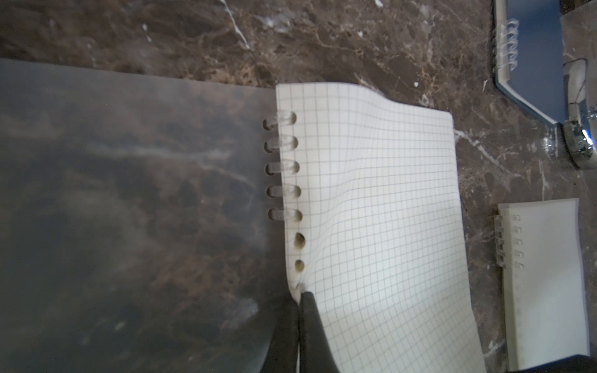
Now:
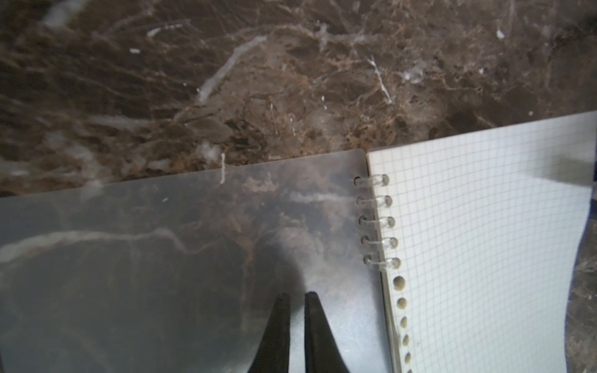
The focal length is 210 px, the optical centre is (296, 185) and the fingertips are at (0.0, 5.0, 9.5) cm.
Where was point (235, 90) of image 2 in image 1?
out of view
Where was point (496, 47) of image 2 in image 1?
[374, 13]
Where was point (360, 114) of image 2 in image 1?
[204, 55]
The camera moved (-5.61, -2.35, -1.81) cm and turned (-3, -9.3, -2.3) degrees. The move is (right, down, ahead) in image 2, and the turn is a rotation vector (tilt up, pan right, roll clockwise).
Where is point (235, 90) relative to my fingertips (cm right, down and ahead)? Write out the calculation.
Match in image 1: out of view, so can't triangulate
Depth ≈ 9.3 cm
Right of the camera ≈ -2.7 cm
Down from the camera ≈ -3.9 cm
Offset = (right, down, depth) − fingertips = (-2.7, -3.9, 9.3) − (0.0, 5.0, 9.5) = (-2.7, -8.9, -0.2) cm
If I closed now, would that point be between the fingertips? no
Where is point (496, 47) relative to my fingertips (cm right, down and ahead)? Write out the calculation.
Match in image 1: (374, 13)
Lens distortion: small
Corrected for the turn = (374, 13) rotated by (3, 9.3, 2.3) degrees = (429, -18)
Shift in x = 429 − 496 = -67 px
Pixels from centre = 429 − 296 = 133 px
Depth = (focal length × move right − pixels from centre × move ahead) ÷ shift = (210 × (-5.61) − 133 × (-1.81)) ÷ (-67) = (-1178.1 − (-240.73)) ÷ (-67) = -937.37 ÷ (-67) = 14.0 cm
Right of the camera ≈ 13.4 cm
Down from the camera ≈ -8.7 cm
Offset = (right, down, depth) − fingertips = (13.4, -8.7, 14.0) − (0.0, 5.0, 9.5) = (13.4, -13.7, 4.5) cm
If I closed now, would that point be between the fingertips? no
